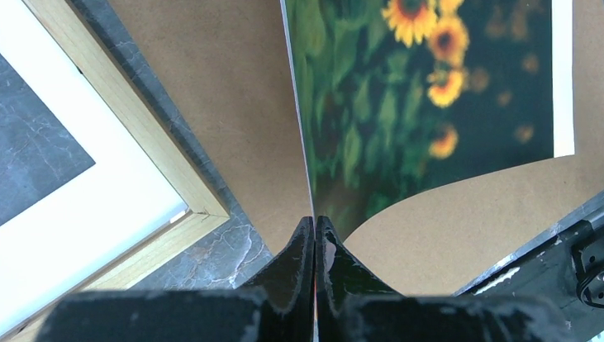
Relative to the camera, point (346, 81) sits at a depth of 0.205 meters.
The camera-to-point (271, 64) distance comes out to 0.218 meters.
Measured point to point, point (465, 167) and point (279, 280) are 0.215 meters apart.
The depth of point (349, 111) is 0.210 meters.
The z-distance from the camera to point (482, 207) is 0.266 meters.
